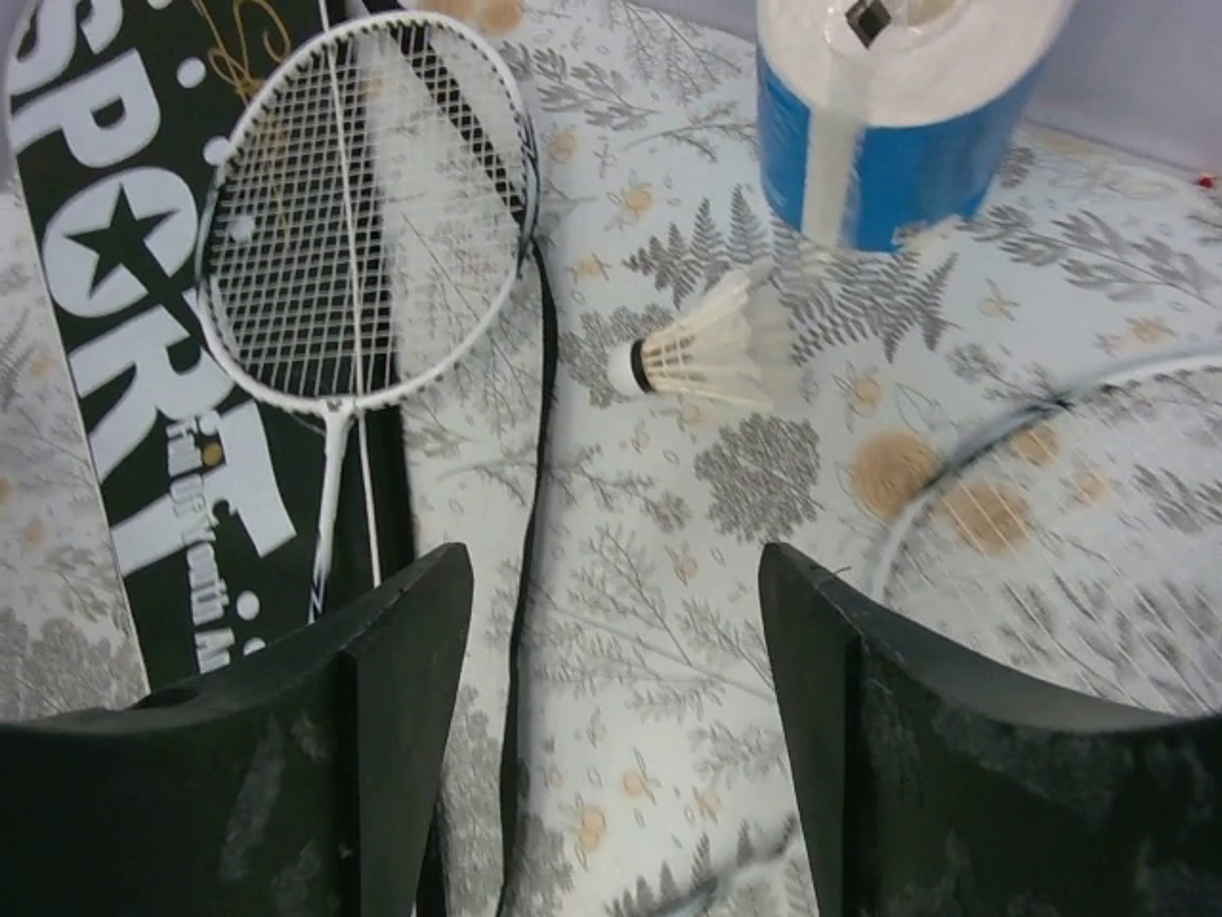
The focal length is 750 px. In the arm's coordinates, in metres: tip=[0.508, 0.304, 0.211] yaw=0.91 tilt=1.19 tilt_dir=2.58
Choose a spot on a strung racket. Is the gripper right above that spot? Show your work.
Strung racket: pixel (363, 218)
Where the gripper would land: (723, 639)
Error right in the picture ~ -0.187 m
Error up in the picture ~ 0.234 m
Picture right, in the arm's axes = (cos(yaw), sin(yaw)) = (cos(0.91), sin(0.91)) = (0.614, 0.790)
Picture up, in the arm's axes = (-sin(yaw), cos(yaw)) = (-0.790, 0.614)
Move = error right * picture right + error up * picture up = -0.187 * (0.614, 0.790) + 0.234 * (-0.790, 0.614) = (-0.300, -0.004) m
Goal = tip + move = (0.508, 0.304) + (-0.300, -0.004) = (0.208, 0.300) m
Length of the move = sqrt((-0.300)**2 + (-0.004)**2) = 0.300 m
Lined up (within 0.02 m)? 0.300 >= 0.02, so no
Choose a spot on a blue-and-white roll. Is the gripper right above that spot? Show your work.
Blue-and-white roll: pixel (886, 113)
Where the gripper would land: (723, 639)
Error right in the picture ~ 0.079 m
Error up in the picture ~ 0.169 m
Picture right, in the arm's axes = (cos(yaw), sin(yaw)) = (cos(0.91), sin(0.91)) = (0.614, 0.790)
Picture up, in the arm's axes = (-sin(yaw), cos(yaw)) = (-0.790, 0.614)
Move = error right * picture right + error up * picture up = 0.079 * (0.614, 0.790) + 0.169 * (-0.790, 0.614) = (-0.085, 0.166) m
Goal = tip + move = (0.508, 0.304) + (-0.085, 0.166) = (0.423, 0.470) m
Length of the move = sqrt((-0.085)**2 + 0.166**2) = 0.186 m
Lined up (within 0.02 m)? 0.186 >= 0.02, so no
